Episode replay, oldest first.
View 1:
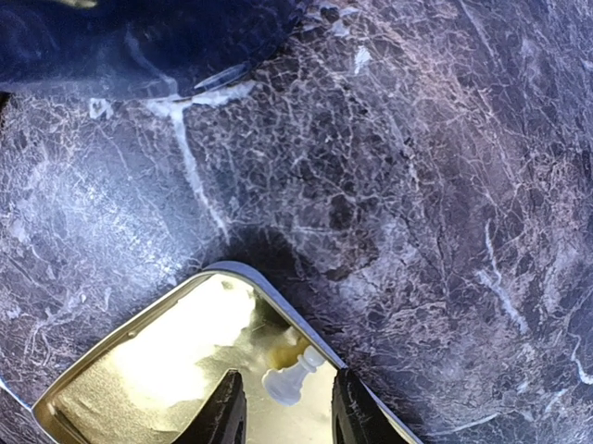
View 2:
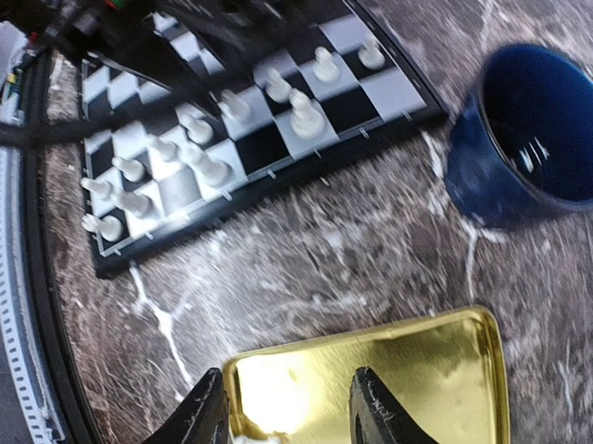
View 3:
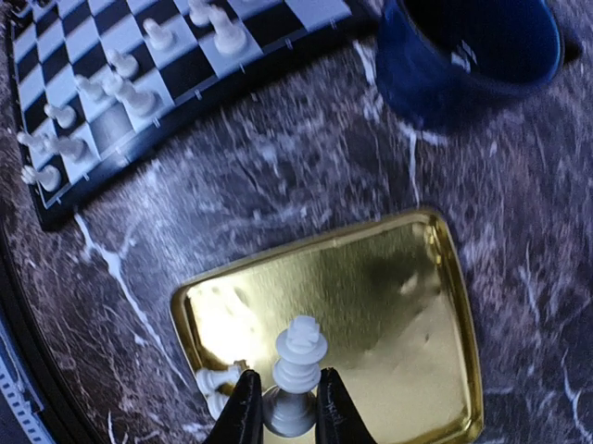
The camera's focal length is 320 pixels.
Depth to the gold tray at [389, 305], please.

18.2 centimetres

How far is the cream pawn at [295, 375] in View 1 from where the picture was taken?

11.1 centimetres

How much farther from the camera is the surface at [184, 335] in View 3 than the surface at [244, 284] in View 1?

8.6 centimetres

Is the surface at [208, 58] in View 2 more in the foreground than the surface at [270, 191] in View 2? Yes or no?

no

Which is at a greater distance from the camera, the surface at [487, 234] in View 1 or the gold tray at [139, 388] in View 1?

the gold tray at [139, 388] in View 1

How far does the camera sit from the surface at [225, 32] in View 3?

16.8 centimetres

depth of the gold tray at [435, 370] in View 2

16.6 centimetres

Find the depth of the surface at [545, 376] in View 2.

14.9 centimetres

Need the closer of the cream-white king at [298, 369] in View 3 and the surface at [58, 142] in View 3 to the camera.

the cream-white king at [298, 369] in View 3

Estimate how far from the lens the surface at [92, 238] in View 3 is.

20.2 centimetres

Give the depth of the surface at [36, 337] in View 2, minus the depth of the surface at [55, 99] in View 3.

4.2 centimetres

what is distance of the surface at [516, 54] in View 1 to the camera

8.1 centimetres

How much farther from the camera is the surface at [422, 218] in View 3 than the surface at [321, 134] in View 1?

8.6 centimetres

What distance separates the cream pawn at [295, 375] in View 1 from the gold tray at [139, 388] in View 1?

7.2 centimetres

